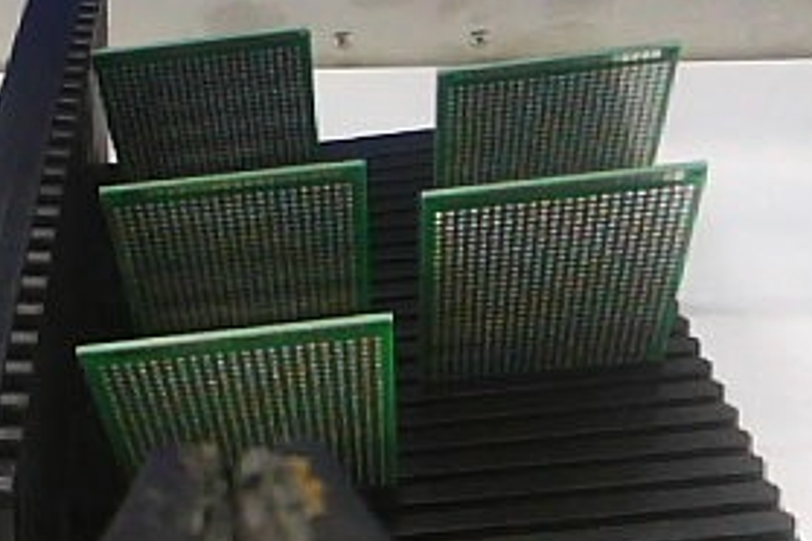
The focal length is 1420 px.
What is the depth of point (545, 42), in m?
0.590
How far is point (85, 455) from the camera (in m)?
0.297
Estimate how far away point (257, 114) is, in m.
0.403
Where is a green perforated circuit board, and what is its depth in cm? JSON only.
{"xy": [560, 117], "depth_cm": 37.9}
